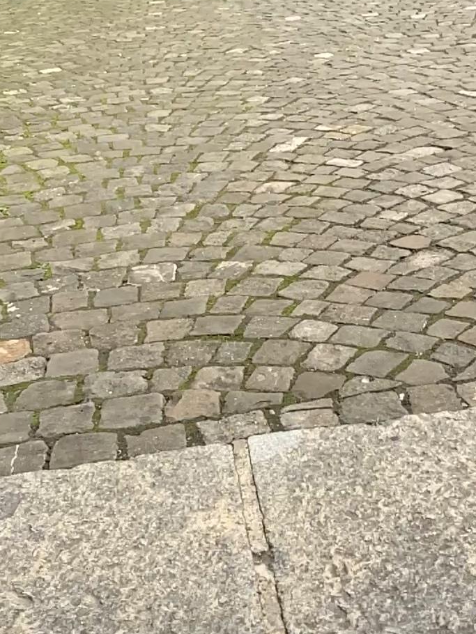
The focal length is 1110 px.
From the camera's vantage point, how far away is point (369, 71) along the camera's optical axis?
399cm

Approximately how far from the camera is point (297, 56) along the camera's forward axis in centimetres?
448

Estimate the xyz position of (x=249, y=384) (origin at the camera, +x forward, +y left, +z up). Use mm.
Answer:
(1839, -20, -111)

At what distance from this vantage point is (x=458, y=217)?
248cm

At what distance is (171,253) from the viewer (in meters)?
2.46

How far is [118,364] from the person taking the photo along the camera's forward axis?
1.98m

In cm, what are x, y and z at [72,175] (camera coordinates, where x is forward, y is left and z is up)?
(314, 46, 40)

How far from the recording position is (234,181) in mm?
2923

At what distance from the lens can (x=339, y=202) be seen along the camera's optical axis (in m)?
2.67

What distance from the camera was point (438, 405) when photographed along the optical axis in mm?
1699

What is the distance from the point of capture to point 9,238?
2.67 meters
